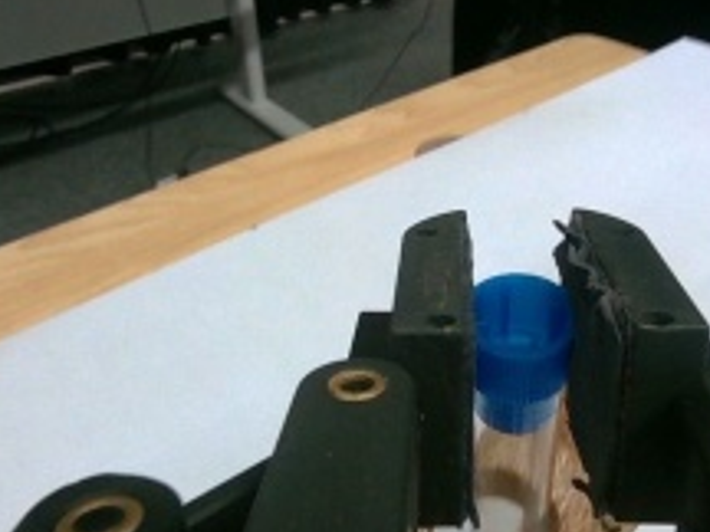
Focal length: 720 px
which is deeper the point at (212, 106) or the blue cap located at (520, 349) Probably the point at (212, 106).
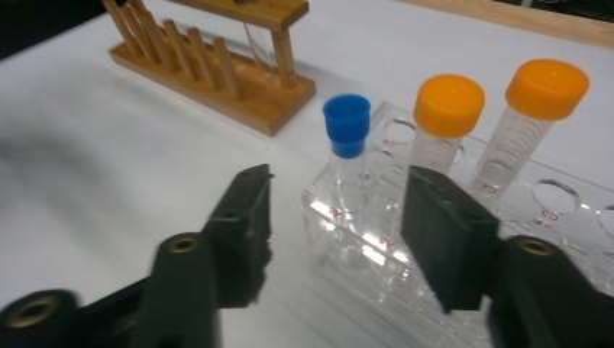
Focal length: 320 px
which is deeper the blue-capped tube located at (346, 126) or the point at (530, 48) Probably the point at (530, 48).
